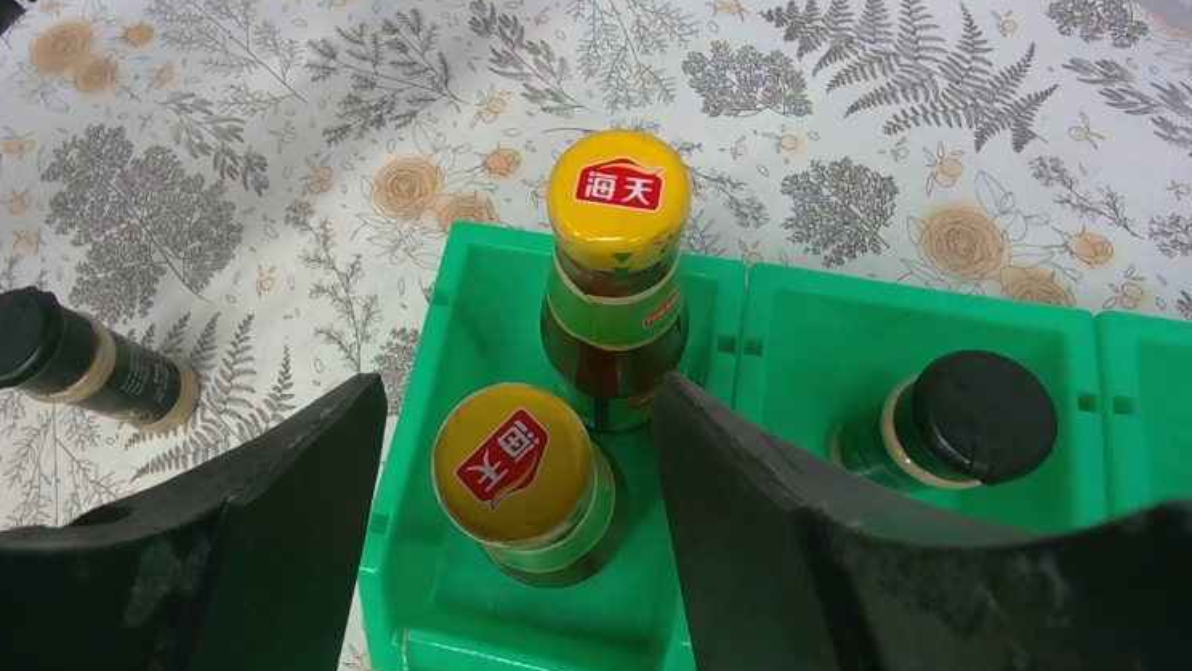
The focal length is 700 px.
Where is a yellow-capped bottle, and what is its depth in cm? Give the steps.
Location: (529, 486)
Edges: (476, 540), (585, 431)
Size in pixels = √((585 - 476)² + (540 - 431)²) = 154 px
Physical size ≈ 3.0 cm
Depth = focal length · physical size / size in pixels = 700 · 3.0 / 154 = 13.6 cm
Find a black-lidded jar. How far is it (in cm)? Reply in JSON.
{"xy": [39, 346], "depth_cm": 26.2}
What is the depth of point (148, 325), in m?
0.379
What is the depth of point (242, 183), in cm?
40.5
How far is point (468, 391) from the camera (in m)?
0.303
